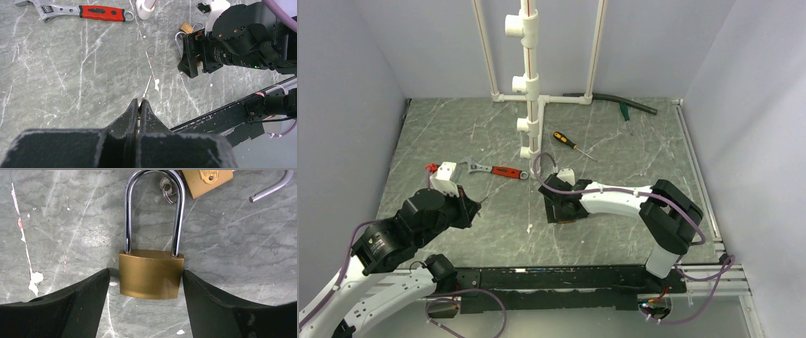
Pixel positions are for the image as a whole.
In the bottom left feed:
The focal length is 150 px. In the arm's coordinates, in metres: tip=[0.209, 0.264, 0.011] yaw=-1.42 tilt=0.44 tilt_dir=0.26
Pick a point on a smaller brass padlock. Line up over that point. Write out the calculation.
Smaller brass padlock: at (206, 180)
Where the gripper would land: (145, 272)
Offset right in the image: about 0.045 m
Offset up in the image: about 0.081 m
Image right, in the arm's axes = (cos(yaw), sin(yaw)) = (cos(-1.42), sin(-1.42)) = (0.150, -0.989)
Image up, in the arm's axes = (-sin(yaw), cos(yaw)) = (0.989, 0.150)
Move = offset right * image right + offset up * image up = 0.045 * (0.150, -0.989) + 0.081 * (0.989, 0.150) = (0.087, -0.032) m
Target = tip + move = (0.209, 0.264) + (0.087, -0.032) = (0.296, 0.232) m
Distance to move = sqrt(0.087^2 + (-0.032)^2) = 0.093 m
Lined up before the move (within 0.02 m)? 0.093 >= 0.02, so no
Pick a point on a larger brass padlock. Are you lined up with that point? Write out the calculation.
Larger brass padlock: at (150, 275)
Where the gripper would land: (145, 272)
Offset right in the image: about 0.007 m
Offset up in the image: about 0.006 m
Image right, in the arm's axes = (cos(yaw), sin(yaw)) = (cos(-1.42), sin(-1.42)) = (0.150, -0.989)
Image up, in the arm's axes = (-sin(yaw), cos(yaw)) = (0.989, 0.150)
Move = offset right * image right + offset up * image up = 0.007 * (0.150, -0.989) + 0.006 * (0.989, 0.150) = (0.007, -0.006) m
Target = tip + move = (0.209, 0.264) + (0.007, -0.006) = (0.216, 0.258) m
Distance to move = sqrt(0.007^2 + (-0.006)^2) = 0.009 m
Lined up (within 0.02 m)? 0.009 < 0.02, so yes
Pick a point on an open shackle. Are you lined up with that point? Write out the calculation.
Open shackle: at (269, 189)
Where the gripper would land: (145, 272)
Offset right in the image: about 0.099 m
Offset up in the image: about 0.076 m
Image right, in the arm's axes = (cos(yaw), sin(yaw)) = (cos(-1.42), sin(-1.42)) = (0.150, -0.989)
Image up, in the arm's axes = (-sin(yaw), cos(yaw)) = (0.989, 0.150)
Move = offset right * image right + offset up * image up = 0.099 * (0.150, -0.989) + 0.076 * (0.989, 0.150) = (0.090, -0.087) m
Target = tip + move = (0.209, 0.264) + (0.090, -0.087) = (0.299, 0.177) m
Distance to move = sqrt(0.090^2 + (-0.087)^2) = 0.125 m
Lined up (within 0.02 m)? 0.125 >= 0.02, so no
